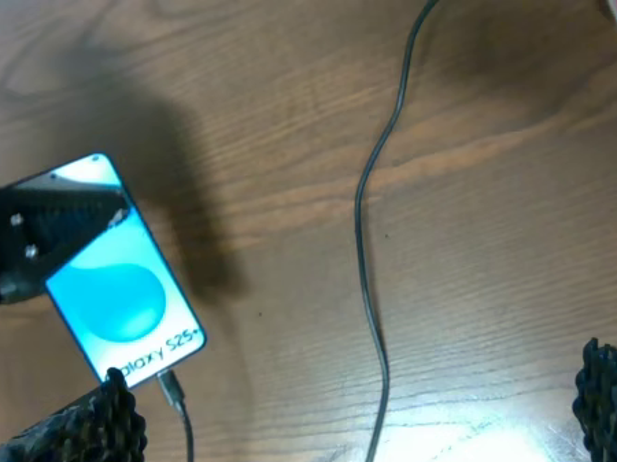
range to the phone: 301 millimetres
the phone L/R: Left
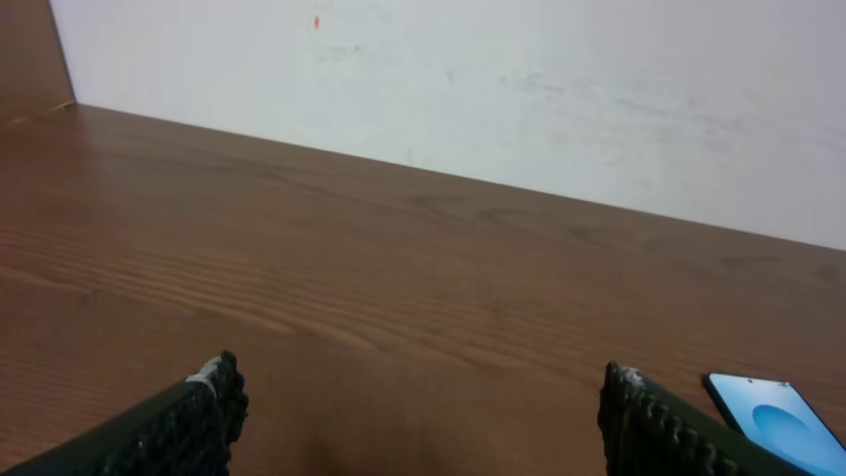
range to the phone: 318 millimetres
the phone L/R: Right
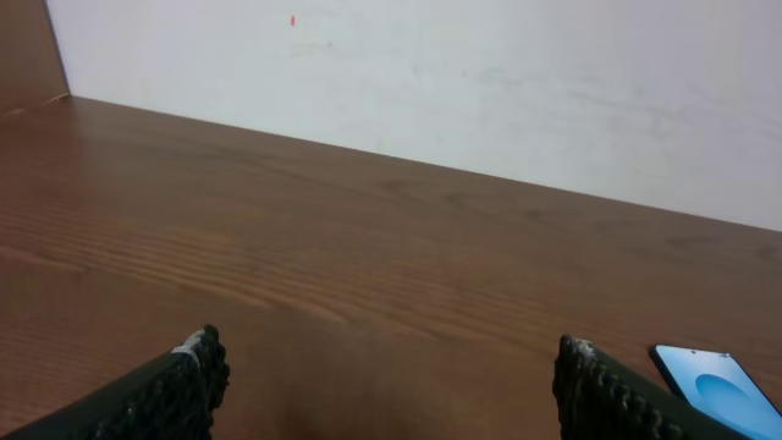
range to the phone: 318 millimetres
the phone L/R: Right
